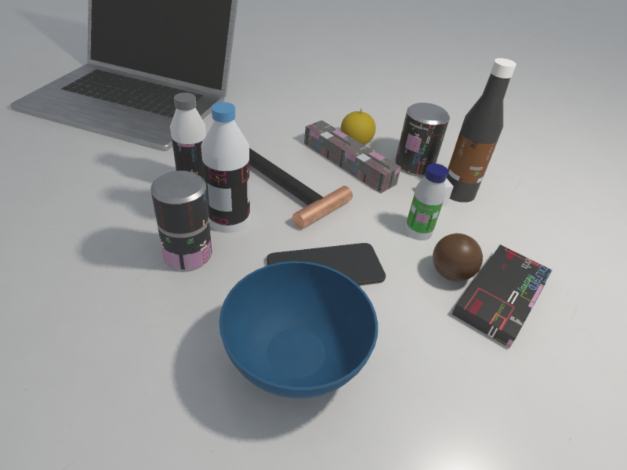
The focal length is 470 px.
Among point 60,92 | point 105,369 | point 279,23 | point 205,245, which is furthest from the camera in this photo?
point 279,23

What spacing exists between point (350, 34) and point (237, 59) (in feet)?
1.30

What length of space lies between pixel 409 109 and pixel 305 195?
242 mm

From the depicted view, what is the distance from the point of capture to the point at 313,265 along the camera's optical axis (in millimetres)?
562

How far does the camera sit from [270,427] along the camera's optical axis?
1.573 feet

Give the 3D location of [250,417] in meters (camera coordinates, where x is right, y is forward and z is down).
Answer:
(-0.066, 0.485, 0.191)

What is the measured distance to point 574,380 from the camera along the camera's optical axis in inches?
21.72

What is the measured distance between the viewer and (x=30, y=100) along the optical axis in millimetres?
909

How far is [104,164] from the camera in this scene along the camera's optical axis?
79.4 cm

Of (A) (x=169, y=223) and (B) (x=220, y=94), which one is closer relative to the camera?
(A) (x=169, y=223)

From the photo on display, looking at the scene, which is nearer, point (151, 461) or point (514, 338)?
point (151, 461)

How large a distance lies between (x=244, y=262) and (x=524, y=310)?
0.38m

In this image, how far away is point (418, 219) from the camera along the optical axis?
0.69 m

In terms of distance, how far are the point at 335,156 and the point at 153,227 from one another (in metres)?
0.34

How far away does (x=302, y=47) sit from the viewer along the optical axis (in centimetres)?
126.5

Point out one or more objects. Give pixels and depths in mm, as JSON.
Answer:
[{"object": "bottle", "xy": [427, 203], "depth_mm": 668}, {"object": "laptop", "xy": [142, 68], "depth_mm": 1022}, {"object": "can", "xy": [183, 218], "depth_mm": 566}]

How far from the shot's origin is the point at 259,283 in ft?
1.83

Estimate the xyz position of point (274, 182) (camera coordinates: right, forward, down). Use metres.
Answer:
(-0.066, 0.795, -0.089)
